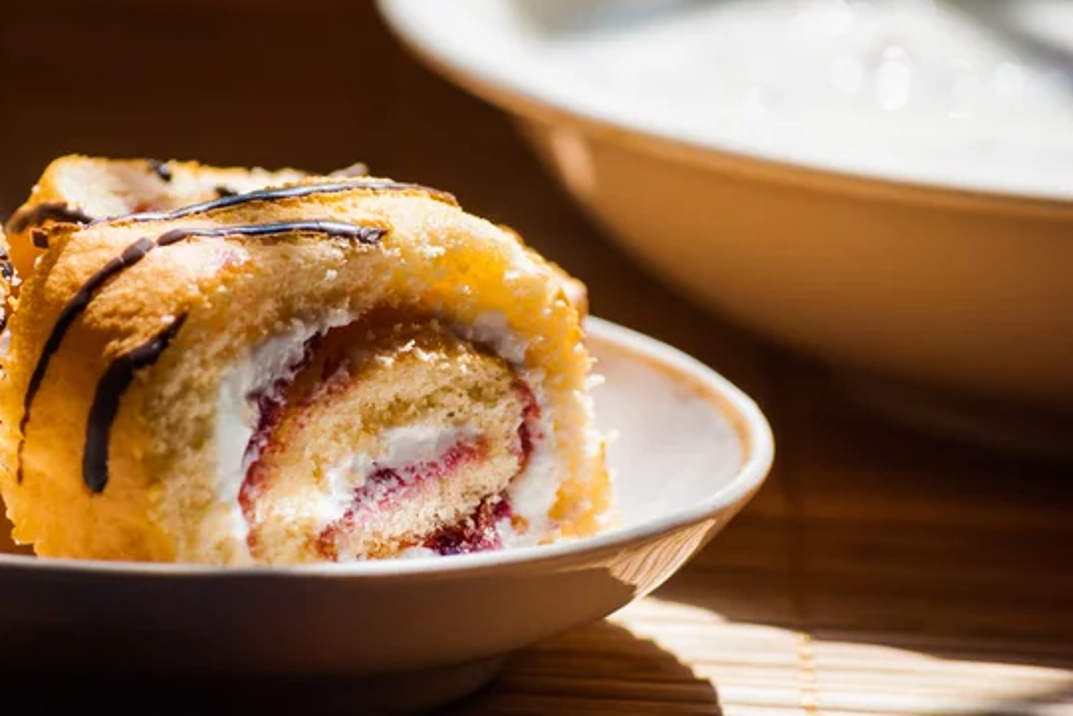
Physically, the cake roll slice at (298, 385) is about 3.1 inches in length.
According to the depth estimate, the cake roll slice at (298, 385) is 15.3 inches from the camera.
